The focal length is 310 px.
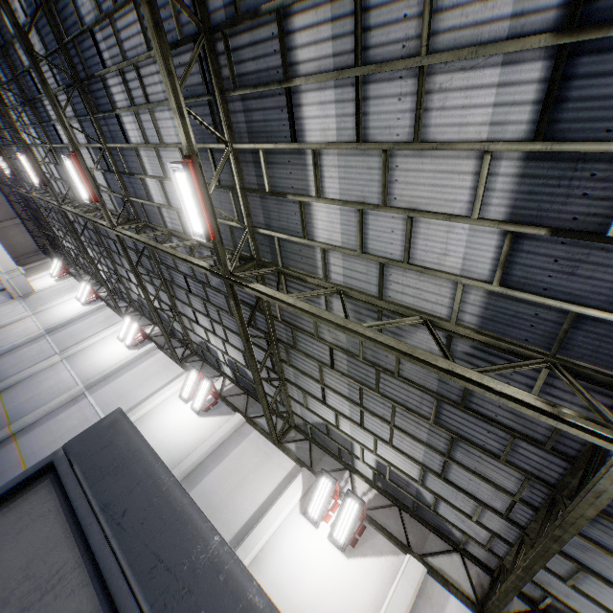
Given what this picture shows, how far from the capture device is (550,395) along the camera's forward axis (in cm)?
489

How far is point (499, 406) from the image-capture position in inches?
222

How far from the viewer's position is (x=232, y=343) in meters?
12.9

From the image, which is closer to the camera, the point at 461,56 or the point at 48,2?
the point at 461,56

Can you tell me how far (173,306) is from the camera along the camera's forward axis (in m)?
15.3

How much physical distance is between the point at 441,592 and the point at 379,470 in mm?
3123

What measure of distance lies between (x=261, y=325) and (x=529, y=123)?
8374 millimetres

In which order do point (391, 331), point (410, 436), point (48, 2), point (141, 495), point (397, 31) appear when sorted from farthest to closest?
point (48, 2) → point (410, 436) → point (391, 331) → point (397, 31) → point (141, 495)

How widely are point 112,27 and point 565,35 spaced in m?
9.62

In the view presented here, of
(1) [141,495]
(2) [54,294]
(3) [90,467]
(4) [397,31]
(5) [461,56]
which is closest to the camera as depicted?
(1) [141,495]

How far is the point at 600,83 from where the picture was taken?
3004 mm

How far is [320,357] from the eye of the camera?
8.88m

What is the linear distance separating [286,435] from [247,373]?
3098 millimetres

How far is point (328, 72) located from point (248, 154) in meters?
2.60

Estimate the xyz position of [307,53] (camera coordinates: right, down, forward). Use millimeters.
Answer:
(22, -3929, 4754)

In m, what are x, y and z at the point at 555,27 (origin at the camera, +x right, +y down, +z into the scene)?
(2.45, -2.75, 3.02)

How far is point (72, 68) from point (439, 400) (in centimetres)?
1468

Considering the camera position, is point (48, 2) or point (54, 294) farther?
point (54, 294)

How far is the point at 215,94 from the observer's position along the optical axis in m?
6.23

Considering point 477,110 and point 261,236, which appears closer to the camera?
point 477,110

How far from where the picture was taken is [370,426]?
8945 mm

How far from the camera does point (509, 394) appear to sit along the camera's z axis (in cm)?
409

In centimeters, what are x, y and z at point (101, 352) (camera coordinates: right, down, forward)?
(-1210, 274, 1805)
